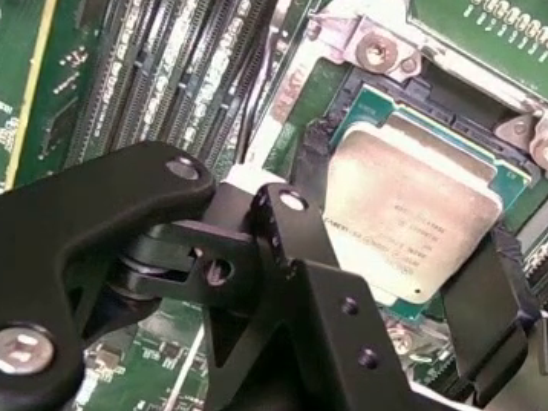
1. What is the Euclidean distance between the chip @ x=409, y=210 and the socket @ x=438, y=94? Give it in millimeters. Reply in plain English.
Measured in 3D, the distance from the chip @ x=409, y=210 to the socket @ x=438, y=94 is 28 mm.
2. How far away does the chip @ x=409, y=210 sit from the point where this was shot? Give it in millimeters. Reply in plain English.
The photo places the chip @ x=409, y=210 at a depth of 142 mm.
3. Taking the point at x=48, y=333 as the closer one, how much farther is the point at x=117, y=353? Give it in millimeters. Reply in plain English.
Depth-wise, the point at x=117, y=353 exceeds the point at x=48, y=333 by 129 mm.
